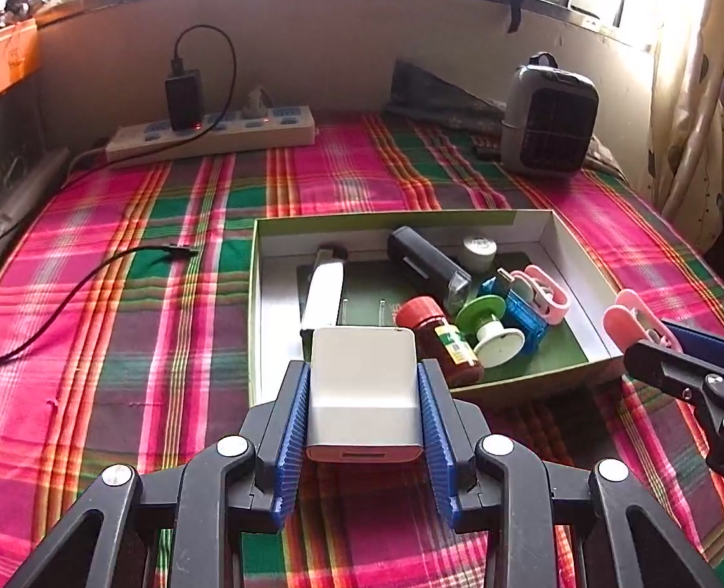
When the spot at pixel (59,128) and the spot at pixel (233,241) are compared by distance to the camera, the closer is the spot at pixel (233,241).
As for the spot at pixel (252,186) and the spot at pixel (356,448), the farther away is the spot at pixel (252,186).
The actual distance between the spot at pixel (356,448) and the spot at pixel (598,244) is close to 34.6 centimeters.
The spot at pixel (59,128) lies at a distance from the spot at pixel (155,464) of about 52.9 centimeters.
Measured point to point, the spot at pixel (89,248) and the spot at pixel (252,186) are 16.5 centimeters apart.
